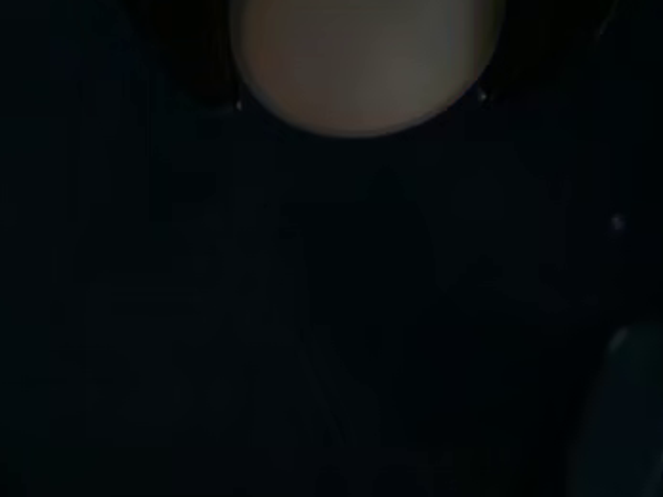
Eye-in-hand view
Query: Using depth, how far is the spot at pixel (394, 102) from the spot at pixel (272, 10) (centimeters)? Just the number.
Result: 2
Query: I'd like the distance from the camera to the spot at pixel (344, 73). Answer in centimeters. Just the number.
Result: 9
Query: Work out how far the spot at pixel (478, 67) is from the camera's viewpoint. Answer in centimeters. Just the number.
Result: 10
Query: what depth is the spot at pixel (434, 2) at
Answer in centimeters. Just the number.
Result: 9
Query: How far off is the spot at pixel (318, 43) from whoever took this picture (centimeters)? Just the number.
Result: 9
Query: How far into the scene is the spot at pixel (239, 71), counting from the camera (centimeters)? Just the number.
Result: 10
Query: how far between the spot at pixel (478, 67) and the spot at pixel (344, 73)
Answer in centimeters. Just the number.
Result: 2
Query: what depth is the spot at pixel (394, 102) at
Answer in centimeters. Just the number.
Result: 10
